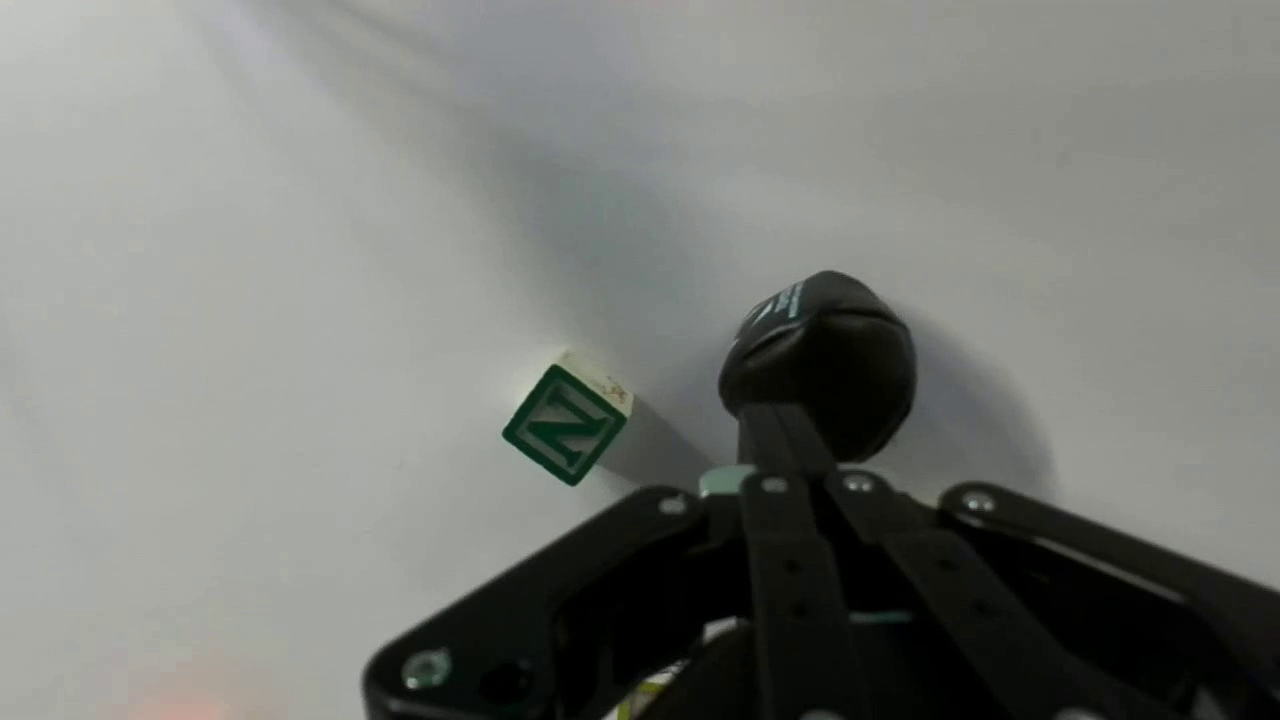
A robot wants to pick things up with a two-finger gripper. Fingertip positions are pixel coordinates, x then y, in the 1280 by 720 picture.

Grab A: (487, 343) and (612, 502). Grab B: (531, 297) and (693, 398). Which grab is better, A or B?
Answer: A

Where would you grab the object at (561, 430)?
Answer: [[513, 358], [634, 450]]

